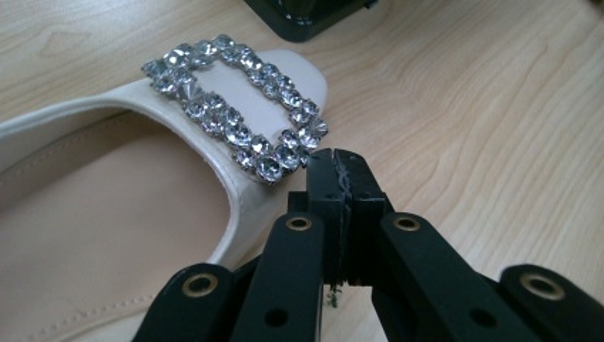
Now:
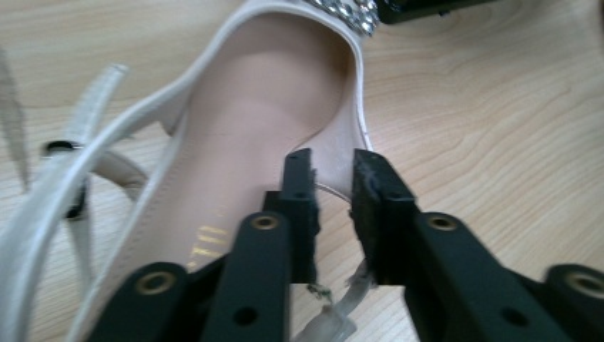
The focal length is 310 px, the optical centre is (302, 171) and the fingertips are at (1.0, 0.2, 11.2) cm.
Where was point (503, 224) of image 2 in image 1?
[521, 257]
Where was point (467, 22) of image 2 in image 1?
[402, 4]
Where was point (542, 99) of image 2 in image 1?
[518, 70]
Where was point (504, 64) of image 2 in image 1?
[463, 43]
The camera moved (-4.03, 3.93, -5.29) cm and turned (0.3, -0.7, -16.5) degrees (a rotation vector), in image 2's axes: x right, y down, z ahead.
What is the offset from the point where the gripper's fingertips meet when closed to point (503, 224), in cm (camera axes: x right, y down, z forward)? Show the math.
In image 1: (521, 257)
Lens distortion: small
Corrected for the turn = (521, 257) rotated by (-0.3, 0.7, 16.5) degrees = (493, 319)
Shift in y = 319 - 224 = 95 px
Pixels from centre = 319 - 171 = 148 px
Depth = (focal length * move down - pixels from centre * move ahead) / shift = (310 * 3.93 - 148 * (-5.29)) / 95 = (1218.3 - (-782.92)) / 95 = 2001.22 / 95 = 21.1 cm
Right of the camera ~ 13.8 cm
Down from the camera ~ 3.7 cm
Offset = (right, down, depth) - fingertips = (13.8, 3.7, 21.1) - (1.0, 0.2, 11.2) = (12.8, 3.5, 9.9) cm
Would the fingertips close on that exact spot? no
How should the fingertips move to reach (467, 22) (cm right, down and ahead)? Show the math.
In image 1: (402, 4)
Lens distortion: small, but the parallax is too slight for a reliable depth
Estimated depth ~ 25.6 cm
Right of the camera ~ 13.8 cm
Down from the camera ~ -12.4 cm
Offset = (right, down, depth) - fingertips = (13.8, -12.4, 25.6) - (1.0, 0.2, 11.2) = (12.8, -12.6, 14.4) cm
Would the fingertips close on that exact spot? no
